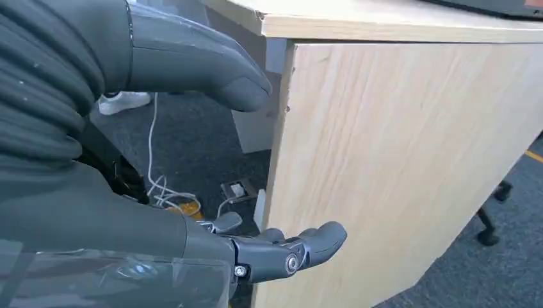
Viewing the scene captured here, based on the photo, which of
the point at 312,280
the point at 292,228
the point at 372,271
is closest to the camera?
the point at 292,228

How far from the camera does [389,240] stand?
522 mm

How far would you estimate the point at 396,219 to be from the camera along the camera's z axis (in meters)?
0.477

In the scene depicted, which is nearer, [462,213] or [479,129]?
[479,129]

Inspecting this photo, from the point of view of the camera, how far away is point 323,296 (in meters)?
0.547

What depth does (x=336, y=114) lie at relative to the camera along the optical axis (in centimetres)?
26.6

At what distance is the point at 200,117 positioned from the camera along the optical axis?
4.938ft

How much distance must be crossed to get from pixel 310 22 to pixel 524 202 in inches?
65.06

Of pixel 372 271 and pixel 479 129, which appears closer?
pixel 479 129

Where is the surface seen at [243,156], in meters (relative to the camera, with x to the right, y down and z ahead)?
(-0.129, 0.004, 1.268)

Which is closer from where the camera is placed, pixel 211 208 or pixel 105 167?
pixel 105 167

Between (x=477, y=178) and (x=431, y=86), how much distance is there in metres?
0.342

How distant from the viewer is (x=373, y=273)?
1.957 feet

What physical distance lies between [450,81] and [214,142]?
3.673ft

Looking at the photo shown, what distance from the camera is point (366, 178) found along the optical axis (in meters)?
0.357

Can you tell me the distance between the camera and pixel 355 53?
0.767 feet

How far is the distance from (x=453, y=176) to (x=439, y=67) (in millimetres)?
267

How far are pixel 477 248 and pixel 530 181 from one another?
0.821 metres

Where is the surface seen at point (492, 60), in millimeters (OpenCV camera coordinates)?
(263, -113, 326)

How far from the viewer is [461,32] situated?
27.1 cm

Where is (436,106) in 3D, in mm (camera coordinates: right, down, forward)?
(198, -60, 331)

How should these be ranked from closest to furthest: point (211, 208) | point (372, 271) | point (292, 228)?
point (292, 228), point (372, 271), point (211, 208)

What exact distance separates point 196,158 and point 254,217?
0.405 metres
